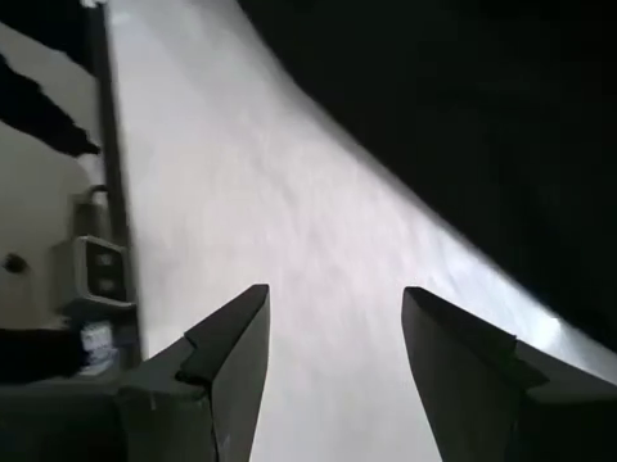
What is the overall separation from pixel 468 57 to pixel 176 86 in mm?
230

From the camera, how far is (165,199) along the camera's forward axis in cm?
30.9

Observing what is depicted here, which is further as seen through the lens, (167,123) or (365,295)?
(167,123)

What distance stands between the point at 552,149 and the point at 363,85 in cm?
12.9

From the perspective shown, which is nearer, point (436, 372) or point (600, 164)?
point (436, 372)

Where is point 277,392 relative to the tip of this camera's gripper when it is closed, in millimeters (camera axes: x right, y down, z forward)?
(-25, 73, 128)

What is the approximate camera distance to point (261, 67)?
1.091ft

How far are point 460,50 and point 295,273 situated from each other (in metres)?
0.190

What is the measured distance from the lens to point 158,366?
0.063 metres

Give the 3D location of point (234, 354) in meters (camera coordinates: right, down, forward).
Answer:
(-0.012, 0.021, 0.069)

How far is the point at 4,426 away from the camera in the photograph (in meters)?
0.033

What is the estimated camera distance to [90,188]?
1.092ft

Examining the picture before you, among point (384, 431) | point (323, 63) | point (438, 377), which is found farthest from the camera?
point (323, 63)

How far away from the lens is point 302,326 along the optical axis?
247 mm

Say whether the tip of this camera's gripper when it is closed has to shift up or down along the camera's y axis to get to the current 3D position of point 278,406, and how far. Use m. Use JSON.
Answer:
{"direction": "down", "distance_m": 0.080}

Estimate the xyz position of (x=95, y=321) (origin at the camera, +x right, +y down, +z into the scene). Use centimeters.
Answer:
(-14.0, 6.0, 26.8)

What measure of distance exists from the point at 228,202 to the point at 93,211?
0.104m

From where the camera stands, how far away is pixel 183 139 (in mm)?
327

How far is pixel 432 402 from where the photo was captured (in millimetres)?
87

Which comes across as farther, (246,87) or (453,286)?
(246,87)

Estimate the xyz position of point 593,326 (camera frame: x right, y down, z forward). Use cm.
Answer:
(14.1, 4.8, 20.9)

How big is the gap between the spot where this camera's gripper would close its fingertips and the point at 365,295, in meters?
0.139

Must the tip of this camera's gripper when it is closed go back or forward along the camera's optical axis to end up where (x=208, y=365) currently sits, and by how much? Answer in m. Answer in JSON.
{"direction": "back", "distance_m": 0.046}

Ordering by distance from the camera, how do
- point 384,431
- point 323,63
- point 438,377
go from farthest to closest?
point 323,63 > point 384,431 > point 438,377

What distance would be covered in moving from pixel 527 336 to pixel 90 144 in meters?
0.358

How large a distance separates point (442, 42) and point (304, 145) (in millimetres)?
121

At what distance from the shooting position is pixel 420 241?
247 mm
